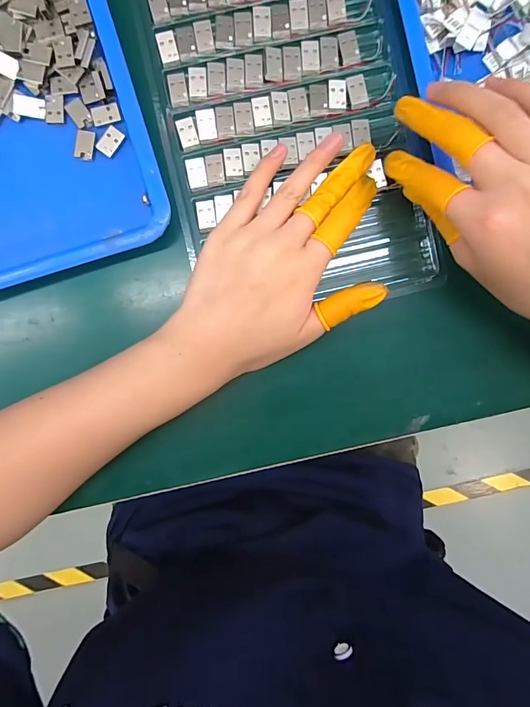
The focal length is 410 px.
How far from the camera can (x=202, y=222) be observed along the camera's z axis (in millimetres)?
264

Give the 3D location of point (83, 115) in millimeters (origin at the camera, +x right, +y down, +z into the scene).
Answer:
(-119, -157, 254)

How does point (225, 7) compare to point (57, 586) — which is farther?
point (57, 586)

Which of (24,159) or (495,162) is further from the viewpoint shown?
(24,159)

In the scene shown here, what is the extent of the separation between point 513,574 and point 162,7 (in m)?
1.415

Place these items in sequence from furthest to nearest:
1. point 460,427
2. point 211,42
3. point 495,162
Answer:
point 460,427, point 211,42, point 495,162

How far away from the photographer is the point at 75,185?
26.2cm

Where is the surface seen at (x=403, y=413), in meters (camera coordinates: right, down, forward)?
(0.096, 0.039, 0.289)

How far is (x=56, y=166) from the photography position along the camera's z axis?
260 mm

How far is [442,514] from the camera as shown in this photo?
1244 mm

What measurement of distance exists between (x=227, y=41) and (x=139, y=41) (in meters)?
0.061

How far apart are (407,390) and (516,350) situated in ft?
0.255

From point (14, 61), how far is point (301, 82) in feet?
0.605

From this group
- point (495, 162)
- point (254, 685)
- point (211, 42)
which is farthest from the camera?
point (211, 42)

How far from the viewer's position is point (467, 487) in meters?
1.080

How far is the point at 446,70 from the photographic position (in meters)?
0.254

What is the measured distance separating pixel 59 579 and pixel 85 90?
1226mm

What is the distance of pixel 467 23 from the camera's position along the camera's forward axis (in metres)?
0.233

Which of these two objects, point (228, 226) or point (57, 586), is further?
point (57, 586)

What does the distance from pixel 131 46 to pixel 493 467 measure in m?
1.158

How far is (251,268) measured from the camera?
0.231 meters

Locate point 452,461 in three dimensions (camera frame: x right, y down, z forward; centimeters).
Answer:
(47.5, 26.3, 106.7)

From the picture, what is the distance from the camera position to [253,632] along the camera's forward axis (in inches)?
10.10
